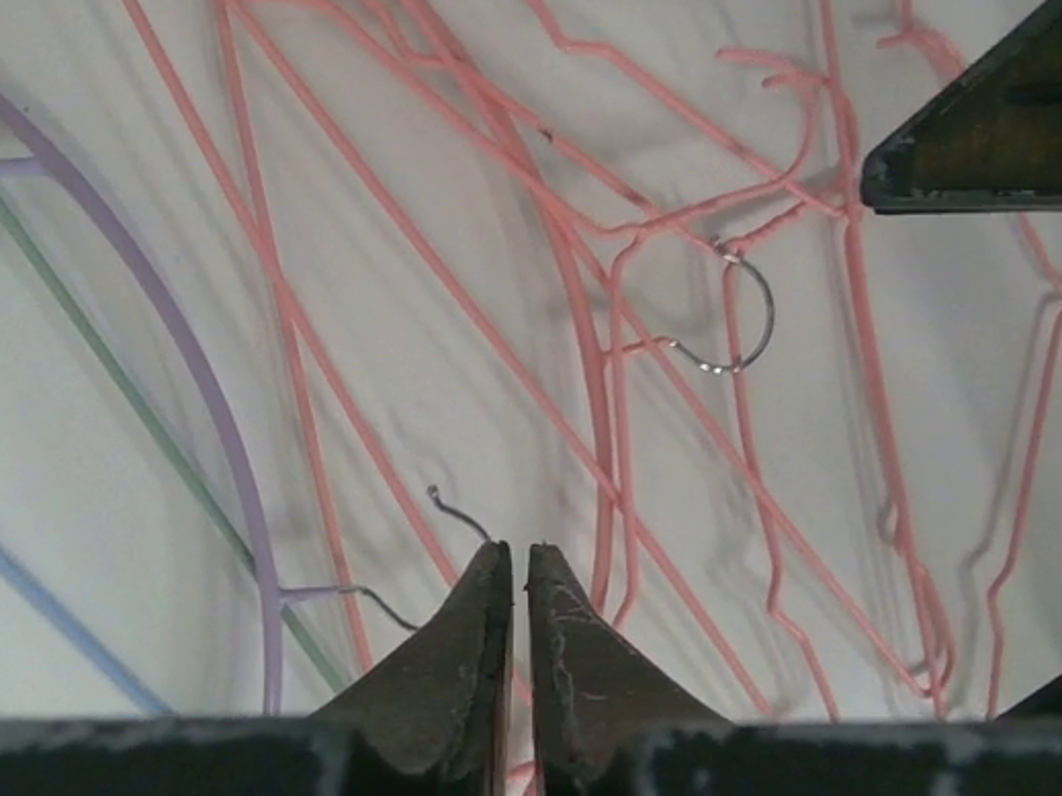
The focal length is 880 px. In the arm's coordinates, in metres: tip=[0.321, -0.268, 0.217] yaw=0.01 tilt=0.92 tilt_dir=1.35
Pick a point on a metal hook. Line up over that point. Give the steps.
Metal hook: at (725, 252)
Spot straight below the gripper: (375, 503)
Offset right in the picture ≈ 0.150 m
Offset up in the picture ≈ 0.108 m
Picture right, in the arm's axes = (cos(yaw), sin(yaw)) = (cos(0.01), sin(0.01)) = (1.000, 0.010)
Picture up, in the arm's axes = (-sin(yaw), cos(yaw)) = (-0.010, 1.000)
Move = offset right × picture right + offset up × picture up = 0.150 × (1.000, 0.010) + 0.108 × (-0.010, 1.000) = (0.149, 0.110) m
Goal = tip + move = (0.321, -0.268) + (0.149, 0.110) = (0.470, -0.158) m
Length of the move = √(0.149² + 0.110²) = 0.185 m
Lined up before the move (within 0.02 m)? 0.185 ≥ 0.02, so no
